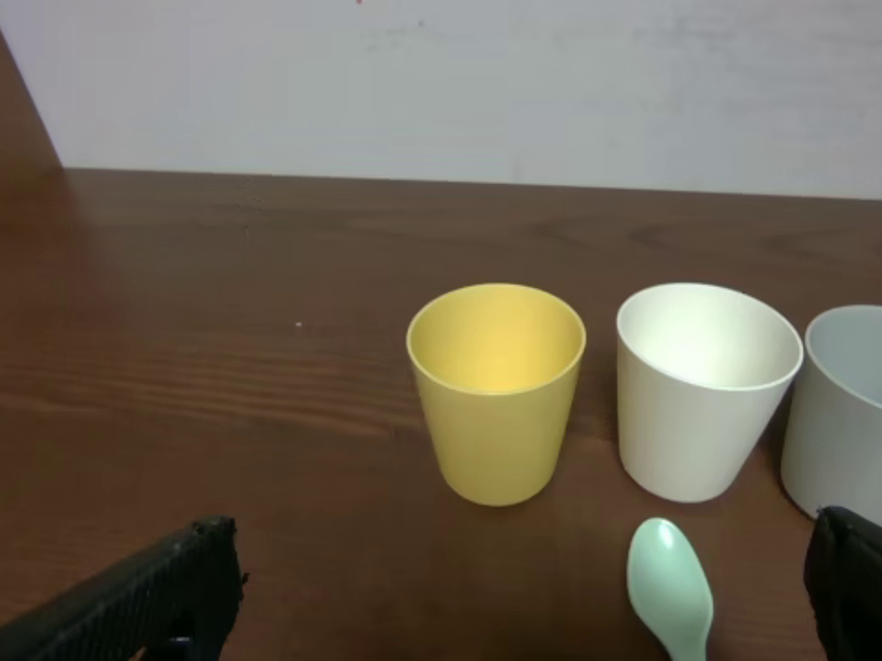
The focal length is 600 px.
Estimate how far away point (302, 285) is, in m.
0.440
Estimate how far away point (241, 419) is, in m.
0.328
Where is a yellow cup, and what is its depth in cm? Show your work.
Pixel: (497, 333)
Edge pixels: (460, 495), (508, 286)
Apparent size = √((508 - 460)² + (495 - 286)²) = 214 px
True size ≈ 10.1 cm
Depth = focal length · true size / apparent size = 600 · 10.1 / 214 = 28.3 cm
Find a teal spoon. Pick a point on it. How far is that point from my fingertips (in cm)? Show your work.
Where the fingertips would meet: pixel (505, 543), depth ≈ 9.5 cm
Teal spoon: pixel (667, 586), depth ≈ 23.9 cm
Ahead = object depth - fingertip depth = 23.9 - 9.5 = 14.4 cm
Right of the fingertips ≈ 6.4 cm
Down from the fingertips ≈ 6.9 cm
Total distance = √(ahead² + right² + down²) = √(14.4² + 6.4² + 6.9²) = 17.2 cm
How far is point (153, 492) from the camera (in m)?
0.287
